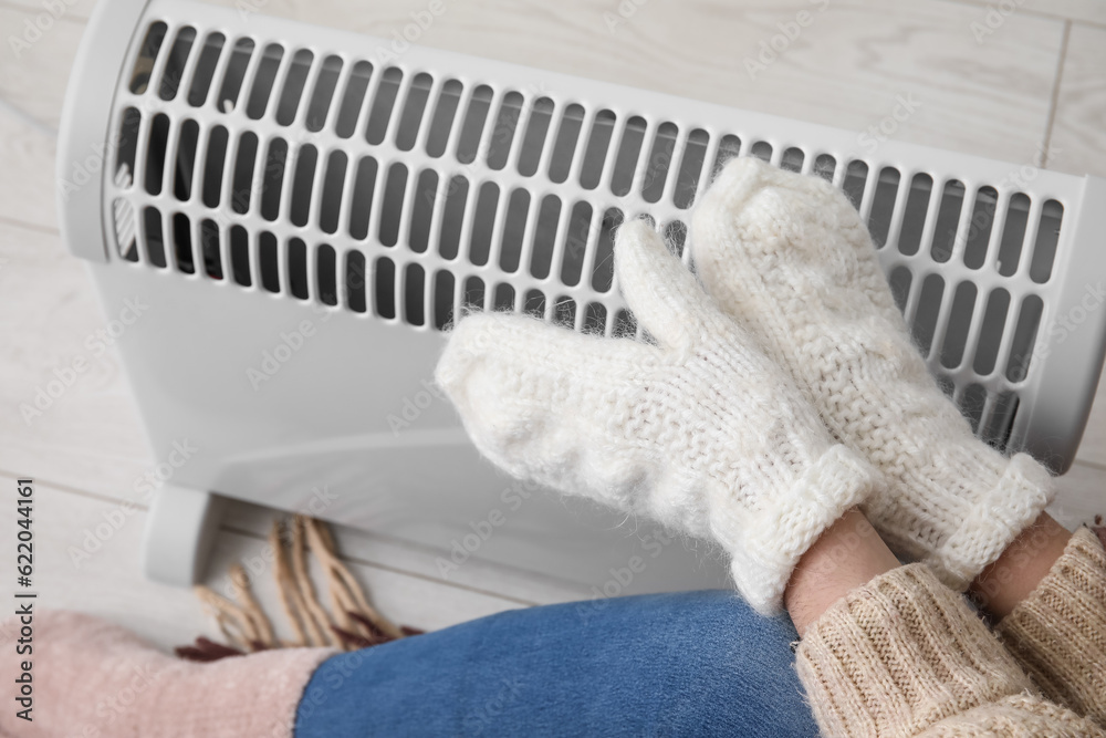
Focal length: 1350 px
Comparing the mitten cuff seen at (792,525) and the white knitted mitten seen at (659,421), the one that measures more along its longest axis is the white knitted mitten.
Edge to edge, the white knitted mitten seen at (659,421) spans 121 mm.
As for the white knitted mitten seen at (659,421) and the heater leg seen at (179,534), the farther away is the heater leg.
